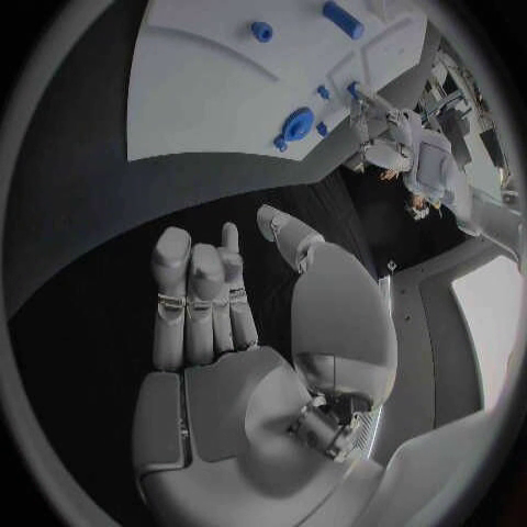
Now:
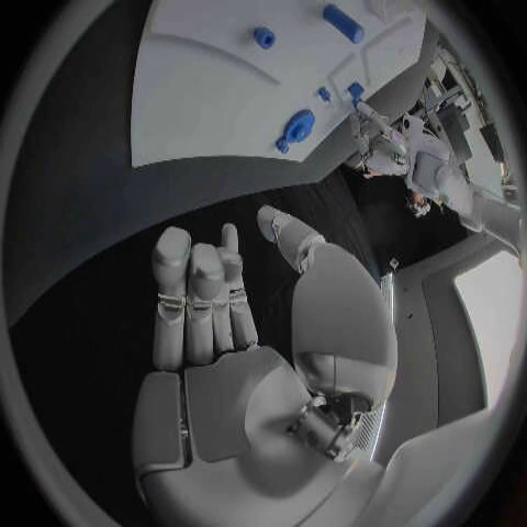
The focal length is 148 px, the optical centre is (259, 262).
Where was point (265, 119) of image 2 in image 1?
[263, 116]
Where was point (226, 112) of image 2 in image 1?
[225, 108]
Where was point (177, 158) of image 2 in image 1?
[175, 154]
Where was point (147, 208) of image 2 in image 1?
[145, 203]
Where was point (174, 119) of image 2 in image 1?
[172, 113]
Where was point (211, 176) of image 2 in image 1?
[209, 172]
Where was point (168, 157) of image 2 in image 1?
[167, 152]
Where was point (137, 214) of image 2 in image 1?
[135, 210]
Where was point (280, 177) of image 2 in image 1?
[279, 176]
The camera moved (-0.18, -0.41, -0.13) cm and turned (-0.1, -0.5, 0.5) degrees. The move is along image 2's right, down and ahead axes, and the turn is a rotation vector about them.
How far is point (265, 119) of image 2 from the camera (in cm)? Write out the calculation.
Match in image 1: (263, 116)
Lens distortion: small
With the camera's turn undone = (263, 116) rotated by (0.1, 0.5, -0.5) degrees = (263, 115)
Parallax in y = 115 − 119 = -4 px, too small to triangulate
Estimated depth ≈ 17.3 cm
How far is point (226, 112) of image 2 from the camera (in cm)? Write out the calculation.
Match in image 1: (225, 108)
Lens distortion: too large to triangulate
Estimated depth ≈ 13.3 cm
